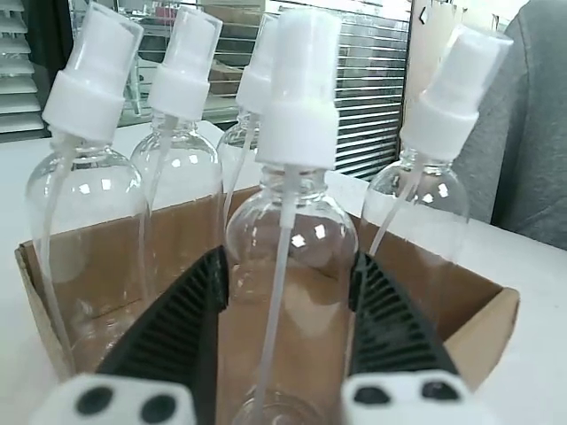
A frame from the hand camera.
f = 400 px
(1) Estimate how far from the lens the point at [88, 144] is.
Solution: About 13.0 centimeters.
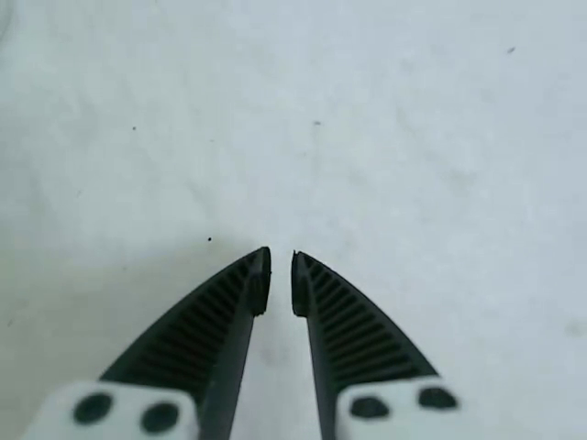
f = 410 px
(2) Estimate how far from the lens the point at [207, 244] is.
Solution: About 14.3 centimeters.
